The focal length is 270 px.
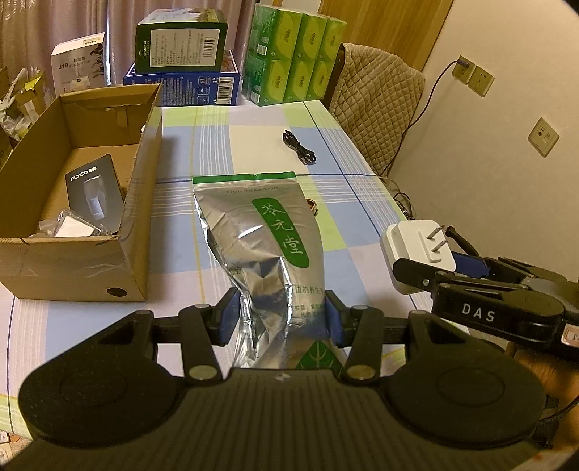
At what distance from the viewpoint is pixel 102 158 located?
316 millimetres

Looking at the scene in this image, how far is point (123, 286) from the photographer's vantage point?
0.25 m

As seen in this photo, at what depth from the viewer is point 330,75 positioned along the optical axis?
70.8cm

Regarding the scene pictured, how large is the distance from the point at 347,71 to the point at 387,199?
0.49m

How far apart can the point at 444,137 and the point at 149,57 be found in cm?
98.2

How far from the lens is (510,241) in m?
0.64

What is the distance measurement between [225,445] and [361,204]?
489mm

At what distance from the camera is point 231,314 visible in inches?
4.56

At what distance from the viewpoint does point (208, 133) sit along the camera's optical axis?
530mm

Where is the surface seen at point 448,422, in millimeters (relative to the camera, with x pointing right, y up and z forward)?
(34, -40, 37)

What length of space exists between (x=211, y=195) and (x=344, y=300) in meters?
0.26

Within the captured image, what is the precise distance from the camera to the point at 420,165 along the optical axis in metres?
0.98

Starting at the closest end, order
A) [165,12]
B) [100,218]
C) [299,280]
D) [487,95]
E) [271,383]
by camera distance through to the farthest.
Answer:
[271,383] < [299,280] < [100,218] < [165,12] < [487,95]

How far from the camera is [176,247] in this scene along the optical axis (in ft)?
1.15

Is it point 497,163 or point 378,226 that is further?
point 497,163

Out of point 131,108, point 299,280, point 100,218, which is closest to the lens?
point 299,280

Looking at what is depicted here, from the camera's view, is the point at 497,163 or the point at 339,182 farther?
the point at 497,163

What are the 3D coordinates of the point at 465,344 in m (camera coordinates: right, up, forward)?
(0.056, -0.035, 0.063)

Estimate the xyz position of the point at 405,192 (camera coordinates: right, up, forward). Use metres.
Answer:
(0.534, 0.161, 1.084)

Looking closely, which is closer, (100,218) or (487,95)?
(100,218)

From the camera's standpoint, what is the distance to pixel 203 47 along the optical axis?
47.7 cm

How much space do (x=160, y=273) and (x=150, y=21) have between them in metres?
0.53

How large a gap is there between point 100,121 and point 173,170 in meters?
0.18
